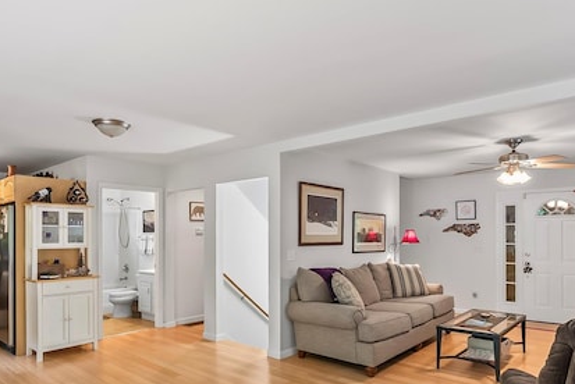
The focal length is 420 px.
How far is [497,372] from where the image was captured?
12.3 ft

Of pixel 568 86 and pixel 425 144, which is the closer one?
pixel 568 86

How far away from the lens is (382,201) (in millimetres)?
6356

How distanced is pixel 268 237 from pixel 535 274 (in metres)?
4.24

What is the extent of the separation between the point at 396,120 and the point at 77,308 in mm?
4100

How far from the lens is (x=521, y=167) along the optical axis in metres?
4.38

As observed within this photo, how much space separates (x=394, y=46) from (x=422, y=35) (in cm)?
17

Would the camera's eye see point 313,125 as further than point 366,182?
No

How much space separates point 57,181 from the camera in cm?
531

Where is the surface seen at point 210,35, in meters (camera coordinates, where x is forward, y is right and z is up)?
(2.22, -0.39, 0.79)

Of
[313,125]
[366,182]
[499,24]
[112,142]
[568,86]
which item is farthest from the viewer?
[366,182]

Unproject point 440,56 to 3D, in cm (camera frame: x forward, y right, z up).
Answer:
(245, 88, 77)

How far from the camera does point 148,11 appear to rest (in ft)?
6.54

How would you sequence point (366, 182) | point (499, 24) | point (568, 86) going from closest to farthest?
1. point (499, 24)
2. point (568, 86)
3. point (366, 182)

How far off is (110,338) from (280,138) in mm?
3475

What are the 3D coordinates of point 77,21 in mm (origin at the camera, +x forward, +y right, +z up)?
(2075, -992, 801)

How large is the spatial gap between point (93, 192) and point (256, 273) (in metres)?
2.33

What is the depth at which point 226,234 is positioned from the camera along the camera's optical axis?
18.0ft

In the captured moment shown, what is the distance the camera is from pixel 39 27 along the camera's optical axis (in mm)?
2128

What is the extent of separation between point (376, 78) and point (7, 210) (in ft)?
14.8

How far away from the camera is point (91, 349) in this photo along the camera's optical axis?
4.97 m

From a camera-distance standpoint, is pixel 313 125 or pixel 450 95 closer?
pixel 450 95

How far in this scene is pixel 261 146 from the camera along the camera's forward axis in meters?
4.89
